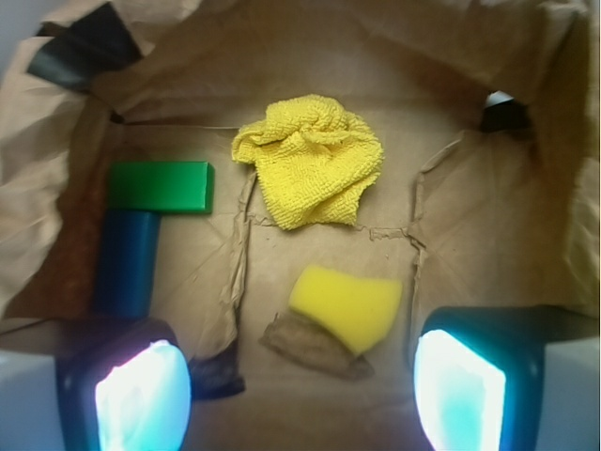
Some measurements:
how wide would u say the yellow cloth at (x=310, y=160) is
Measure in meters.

0.070 meters

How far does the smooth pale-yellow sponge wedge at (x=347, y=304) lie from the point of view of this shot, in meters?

0.159 meters

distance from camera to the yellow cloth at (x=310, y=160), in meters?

0.164 meters

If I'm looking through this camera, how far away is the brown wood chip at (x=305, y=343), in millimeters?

170 millimeters

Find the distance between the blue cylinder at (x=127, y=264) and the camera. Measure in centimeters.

17.8 centimeters

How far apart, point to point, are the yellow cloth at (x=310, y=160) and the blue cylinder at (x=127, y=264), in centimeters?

12.1 centimeters

